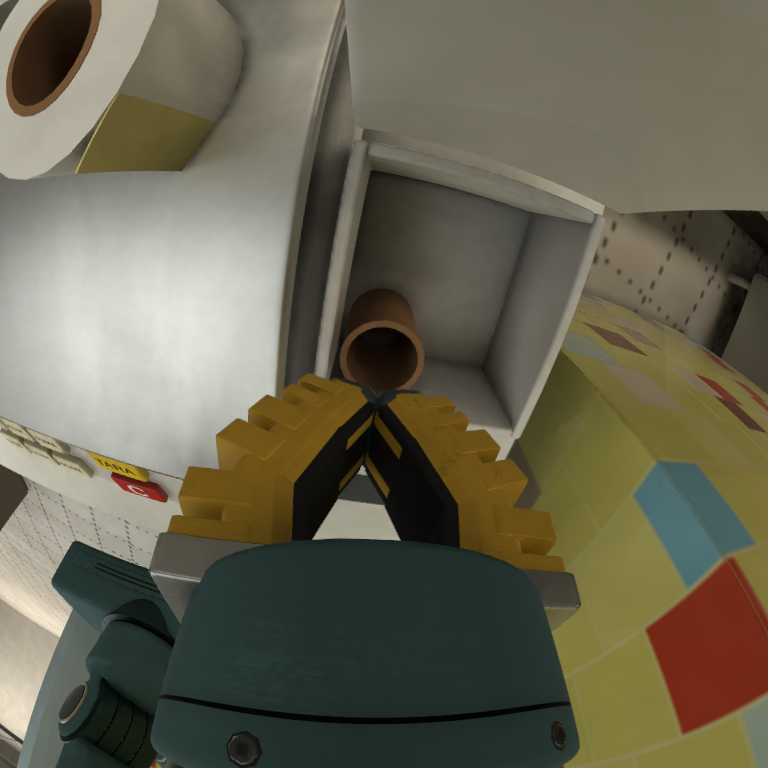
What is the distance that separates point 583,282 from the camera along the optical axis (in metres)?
0.14

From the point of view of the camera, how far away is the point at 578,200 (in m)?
0.20

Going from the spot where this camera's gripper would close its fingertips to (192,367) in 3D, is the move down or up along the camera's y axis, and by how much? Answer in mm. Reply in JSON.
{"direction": "up", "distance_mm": 26}

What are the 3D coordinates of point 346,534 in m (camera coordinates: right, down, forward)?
(-0.040, 0.160, 0.357)

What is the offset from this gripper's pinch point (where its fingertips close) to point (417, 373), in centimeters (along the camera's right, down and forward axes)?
(2.1, -2.3, 5.5)

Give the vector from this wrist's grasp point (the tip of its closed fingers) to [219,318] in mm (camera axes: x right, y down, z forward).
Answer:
(-61, -45, 15)

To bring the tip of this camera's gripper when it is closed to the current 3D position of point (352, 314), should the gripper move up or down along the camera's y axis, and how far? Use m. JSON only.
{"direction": "up", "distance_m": 0.055}

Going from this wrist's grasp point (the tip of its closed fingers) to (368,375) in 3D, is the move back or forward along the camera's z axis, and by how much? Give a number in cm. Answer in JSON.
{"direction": "forward", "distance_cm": 7.1}

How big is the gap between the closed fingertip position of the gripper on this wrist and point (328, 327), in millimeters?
55

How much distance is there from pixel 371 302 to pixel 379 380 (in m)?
0.04

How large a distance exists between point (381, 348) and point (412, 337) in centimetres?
6.0

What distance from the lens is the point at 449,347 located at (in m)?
0.23

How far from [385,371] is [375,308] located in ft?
0.12

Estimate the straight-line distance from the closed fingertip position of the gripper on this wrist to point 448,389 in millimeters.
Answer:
95

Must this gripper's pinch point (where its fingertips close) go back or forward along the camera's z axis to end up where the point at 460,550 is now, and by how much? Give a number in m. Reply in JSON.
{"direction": "back", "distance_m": 0.072}

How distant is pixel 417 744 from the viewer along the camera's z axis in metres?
0.02

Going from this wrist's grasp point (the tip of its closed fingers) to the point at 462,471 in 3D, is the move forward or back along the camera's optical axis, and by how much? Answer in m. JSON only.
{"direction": "back", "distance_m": 0.031}

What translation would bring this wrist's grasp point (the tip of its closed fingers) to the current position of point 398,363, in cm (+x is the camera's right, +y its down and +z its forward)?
(1.3, -3.0, 8.0)

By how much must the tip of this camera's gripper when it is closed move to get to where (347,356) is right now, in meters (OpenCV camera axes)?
(-0.013, -0.032, 0.057)

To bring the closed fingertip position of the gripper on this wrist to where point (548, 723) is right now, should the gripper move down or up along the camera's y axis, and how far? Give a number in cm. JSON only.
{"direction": "down", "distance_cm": 2.1}
